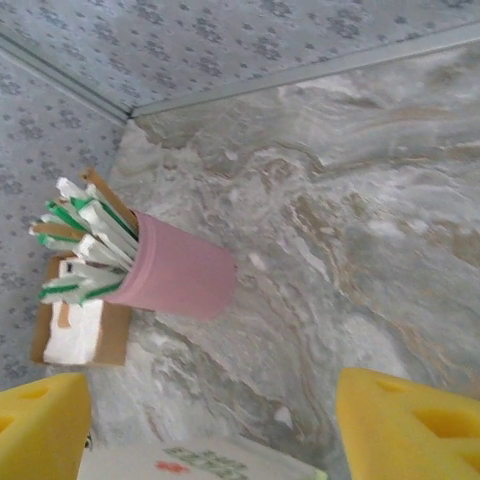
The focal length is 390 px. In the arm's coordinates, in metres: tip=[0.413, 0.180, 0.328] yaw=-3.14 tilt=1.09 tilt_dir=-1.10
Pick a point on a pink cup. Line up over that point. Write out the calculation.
Pink cup: pixel (181, 275)
Where the gripper would land: (474, 417)
Gap right in the picture ≈ -0.229 m
Gap up in the picture ≈ 0.154 m
Picture right, in the arm's axes = (cos(yaw), sin(yaw)) = (cos(-3.14), sin(-3.14)) = (-1.000, -0.002)
Picture up, in the arm's axes = (-sin(yaw), cos(yaw)) = (0.002, -1.000)
Move = gap right * picture right + gap up * picture up = -0.229 * (-1.000, -0.002) + 0.154 * (0.002, -1.000) = (0.229, -0.154) m
Goal = tip + move = (0.413, 0.180) + (0.229, -0.154) = (0.642, 0.026) m
Length of the move = sqrt(0.229^2 + (-0.154)^2) = 0.276 m
Lined up before the move (within 0.02 m)? 0.276 >= 0.02, so no
